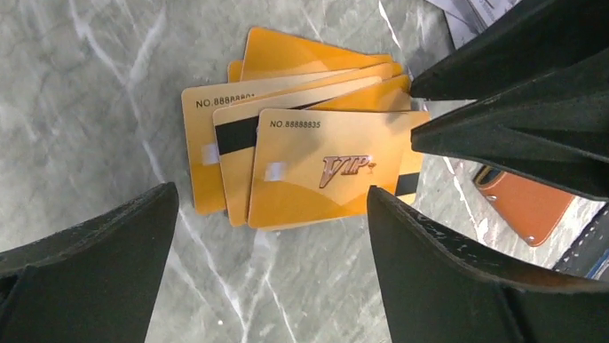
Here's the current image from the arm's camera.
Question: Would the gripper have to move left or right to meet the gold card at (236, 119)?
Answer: Left.

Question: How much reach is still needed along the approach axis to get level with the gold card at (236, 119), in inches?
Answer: 1.1 in.

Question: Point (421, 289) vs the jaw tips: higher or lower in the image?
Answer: Lower.

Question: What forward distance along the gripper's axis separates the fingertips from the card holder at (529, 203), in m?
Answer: 0.062 m.

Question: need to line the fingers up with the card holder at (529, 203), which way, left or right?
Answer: Right.

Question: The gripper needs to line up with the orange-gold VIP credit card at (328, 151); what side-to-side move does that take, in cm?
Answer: Right by 2.5 cm.

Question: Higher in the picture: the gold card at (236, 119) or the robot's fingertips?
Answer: The gold card at (236, 119).

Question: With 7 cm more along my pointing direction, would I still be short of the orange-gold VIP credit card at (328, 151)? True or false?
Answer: False.

